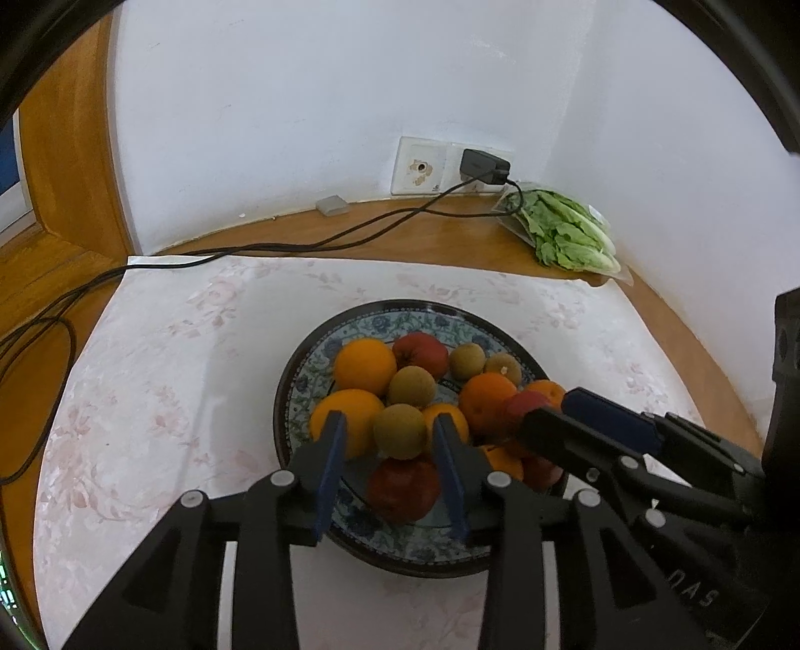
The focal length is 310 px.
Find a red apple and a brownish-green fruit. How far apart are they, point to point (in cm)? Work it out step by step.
Red apple: pixel (402, 488), depth: about 11.7 cm
Brownish-green fruit: pixel (400, 430), depth: about 12.0 cm
Difference across the image: about 2.5 cm
Depth difference = 12.0 - 11.7 = 0.3 cm
Total distance = sqrt(difference across the image^2 + depth difference^2) = sqrt(2.5^2 + 0.3^2) = 2.5 cm
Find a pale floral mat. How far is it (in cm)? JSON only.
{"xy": [150, 375], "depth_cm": 15.5}
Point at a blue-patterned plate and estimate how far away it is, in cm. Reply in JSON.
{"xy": [379, 319], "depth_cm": 20.6}
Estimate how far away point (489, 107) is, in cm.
35.3
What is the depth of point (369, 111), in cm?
28.1
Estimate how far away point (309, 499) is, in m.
0.072
